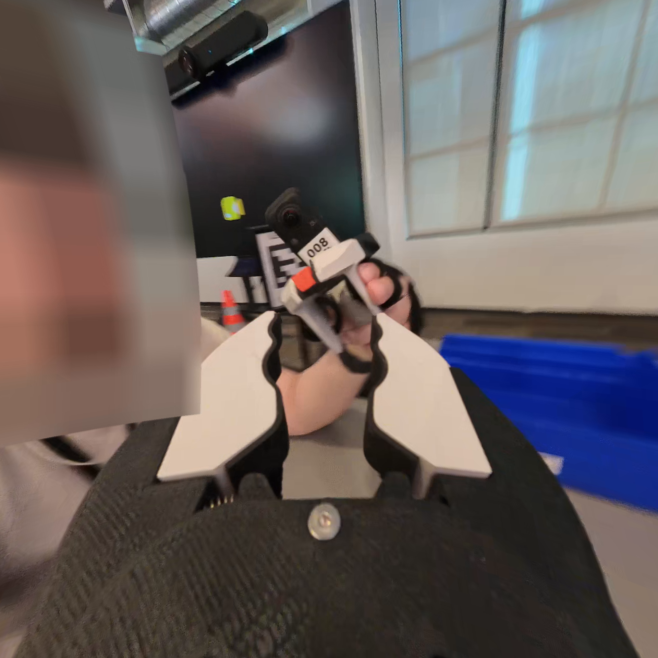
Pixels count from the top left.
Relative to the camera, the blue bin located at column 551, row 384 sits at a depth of 0.471 m.
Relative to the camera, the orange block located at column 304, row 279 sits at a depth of 0.150 m.
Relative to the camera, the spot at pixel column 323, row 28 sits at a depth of 1.171 m.
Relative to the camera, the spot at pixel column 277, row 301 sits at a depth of 1.012 m.
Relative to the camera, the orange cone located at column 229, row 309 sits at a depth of 2.024 m.
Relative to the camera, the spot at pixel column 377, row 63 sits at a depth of 2.326 m.
